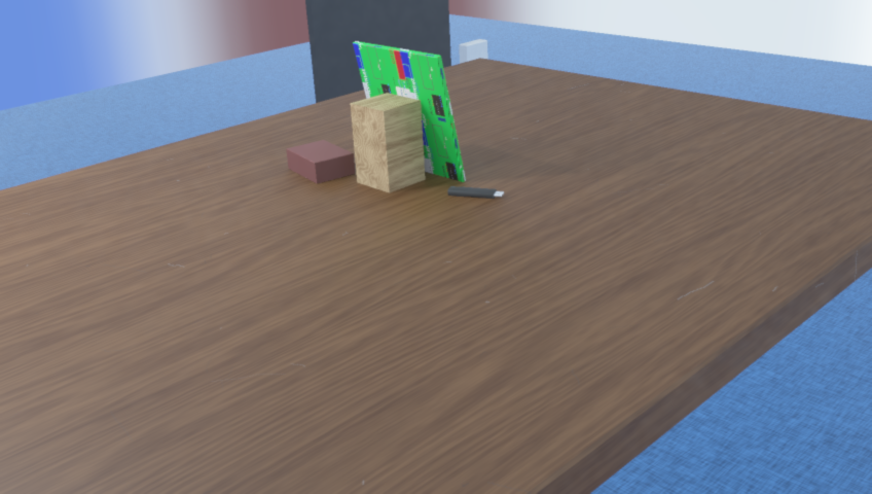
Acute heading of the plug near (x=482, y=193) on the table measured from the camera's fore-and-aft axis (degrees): 70°
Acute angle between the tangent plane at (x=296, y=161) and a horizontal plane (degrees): 89°
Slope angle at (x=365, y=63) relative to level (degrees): 78°
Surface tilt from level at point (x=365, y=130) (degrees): 90°
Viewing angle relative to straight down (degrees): 66°
